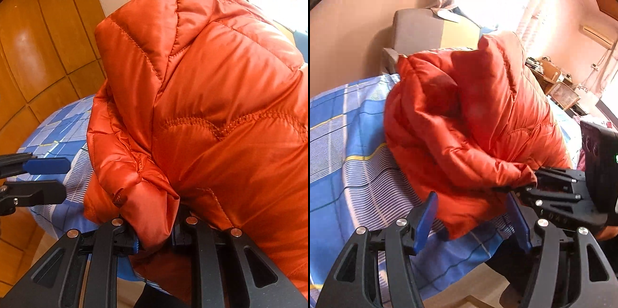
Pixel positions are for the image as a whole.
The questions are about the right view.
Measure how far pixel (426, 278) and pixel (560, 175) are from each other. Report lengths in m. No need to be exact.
0.22 m
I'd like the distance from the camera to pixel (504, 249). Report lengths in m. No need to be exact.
0.25 m
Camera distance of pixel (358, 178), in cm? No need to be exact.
18 cm
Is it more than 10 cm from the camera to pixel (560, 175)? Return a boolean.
true
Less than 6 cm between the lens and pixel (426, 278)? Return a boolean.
false
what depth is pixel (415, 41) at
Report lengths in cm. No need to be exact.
81 cm
